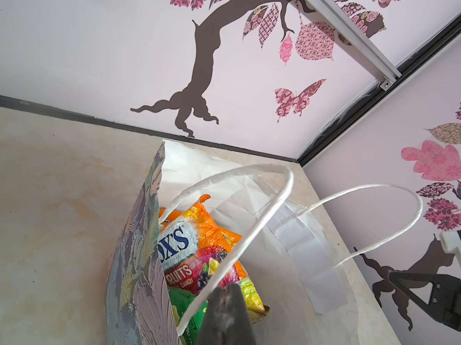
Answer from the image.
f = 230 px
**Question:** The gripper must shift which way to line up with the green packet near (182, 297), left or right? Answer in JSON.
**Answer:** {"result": "left"}

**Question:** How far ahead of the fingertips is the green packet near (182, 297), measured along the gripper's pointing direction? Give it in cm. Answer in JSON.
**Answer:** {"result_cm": 7}

